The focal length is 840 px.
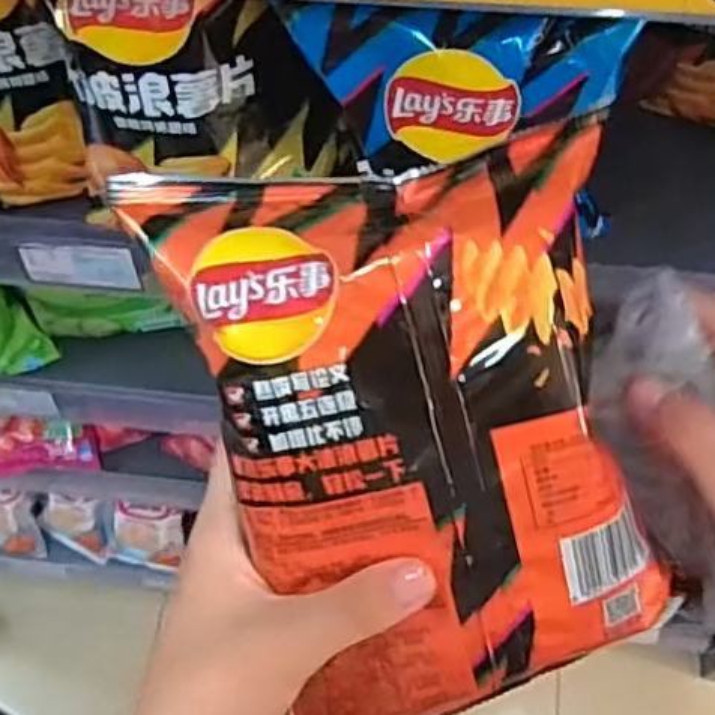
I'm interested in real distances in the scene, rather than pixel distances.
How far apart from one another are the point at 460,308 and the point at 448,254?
1.7cm

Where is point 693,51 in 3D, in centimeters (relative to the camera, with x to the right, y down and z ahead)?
(19.5, -17.7, 45.6)

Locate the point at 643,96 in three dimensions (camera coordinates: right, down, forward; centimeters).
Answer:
(18.3, -16.6, 50.8)

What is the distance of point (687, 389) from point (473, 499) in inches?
3.43

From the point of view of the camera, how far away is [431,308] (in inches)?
10.00

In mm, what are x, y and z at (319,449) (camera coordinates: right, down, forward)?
(-11, 28, 265)

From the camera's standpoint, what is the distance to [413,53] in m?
0.353

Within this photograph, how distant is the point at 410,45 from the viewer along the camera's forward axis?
1.149ft

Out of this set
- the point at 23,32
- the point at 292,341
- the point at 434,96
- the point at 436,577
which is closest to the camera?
the point at 292,341

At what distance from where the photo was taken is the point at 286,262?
25.7 centimetres

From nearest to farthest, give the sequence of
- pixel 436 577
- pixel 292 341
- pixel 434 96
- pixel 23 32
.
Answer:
pixel 292 341
pixel 436 577
pixel 434 96
pixel 23 32

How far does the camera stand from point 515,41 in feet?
1.110

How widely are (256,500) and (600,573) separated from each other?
0.116 m

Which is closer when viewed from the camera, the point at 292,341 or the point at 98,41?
the point at 292,341

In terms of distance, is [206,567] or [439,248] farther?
[206,567]

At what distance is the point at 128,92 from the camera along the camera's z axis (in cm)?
39.9

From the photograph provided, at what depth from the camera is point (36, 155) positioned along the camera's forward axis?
19.72 inches

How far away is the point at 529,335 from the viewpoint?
0.844 feet

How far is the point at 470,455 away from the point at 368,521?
4.0cm

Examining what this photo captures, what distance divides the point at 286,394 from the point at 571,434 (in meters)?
0.089

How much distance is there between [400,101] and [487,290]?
0.492 ft

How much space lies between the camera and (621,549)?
283 mm

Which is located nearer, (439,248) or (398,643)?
(439,248)
